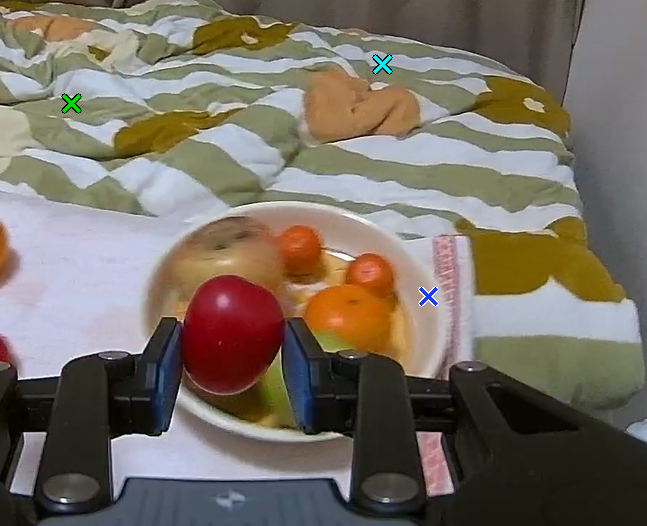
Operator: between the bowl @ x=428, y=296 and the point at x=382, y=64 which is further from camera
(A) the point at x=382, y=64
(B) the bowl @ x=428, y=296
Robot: A
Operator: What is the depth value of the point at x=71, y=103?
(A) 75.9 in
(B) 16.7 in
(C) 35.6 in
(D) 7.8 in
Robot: C
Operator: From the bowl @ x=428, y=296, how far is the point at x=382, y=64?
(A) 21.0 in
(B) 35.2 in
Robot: B
